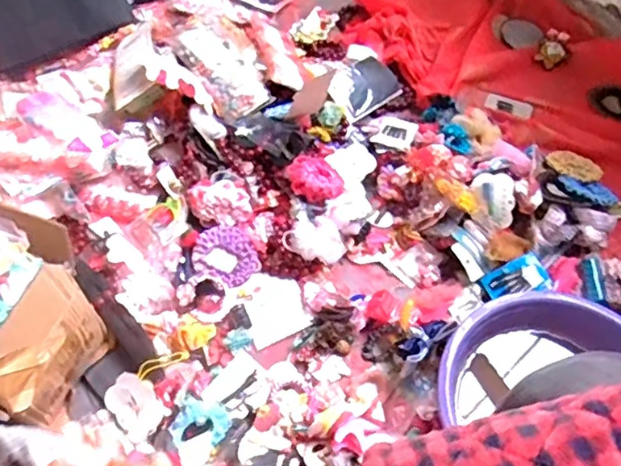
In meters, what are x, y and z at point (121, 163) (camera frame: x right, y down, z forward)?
(-0.315, -0.116, 0.962)

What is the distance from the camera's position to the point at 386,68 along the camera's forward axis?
3.787 feet

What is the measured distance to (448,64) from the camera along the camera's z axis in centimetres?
118.3

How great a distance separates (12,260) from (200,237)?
337mm

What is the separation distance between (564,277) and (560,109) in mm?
455

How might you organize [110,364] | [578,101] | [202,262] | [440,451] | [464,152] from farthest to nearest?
[578,101]
[464,152]
[202,262]
[110,364]
[440,451]

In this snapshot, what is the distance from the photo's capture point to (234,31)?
1120mm

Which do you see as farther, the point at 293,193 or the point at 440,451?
the point at 293,193

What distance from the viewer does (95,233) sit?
921 mm

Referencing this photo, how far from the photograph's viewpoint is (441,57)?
3.900ft

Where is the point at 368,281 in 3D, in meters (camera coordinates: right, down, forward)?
(0.091, 0.077, 0.910)

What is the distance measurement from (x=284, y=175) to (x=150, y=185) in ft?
0.735

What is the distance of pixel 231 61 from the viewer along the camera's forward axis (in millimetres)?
1039

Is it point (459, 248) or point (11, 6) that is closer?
point (459, 248)

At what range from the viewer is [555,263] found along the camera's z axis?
86.9 centimetres

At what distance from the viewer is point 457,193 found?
0.909 meters

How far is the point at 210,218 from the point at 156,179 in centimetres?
12.3

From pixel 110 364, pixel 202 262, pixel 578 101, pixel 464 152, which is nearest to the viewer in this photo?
pixel 110 364

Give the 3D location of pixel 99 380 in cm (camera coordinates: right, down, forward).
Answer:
(-29.1, 20.3, 79.6)

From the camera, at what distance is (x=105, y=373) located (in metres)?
0.801

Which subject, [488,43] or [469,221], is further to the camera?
[488,43]

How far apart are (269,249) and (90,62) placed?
54.2 cm

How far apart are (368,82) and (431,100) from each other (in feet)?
0.418
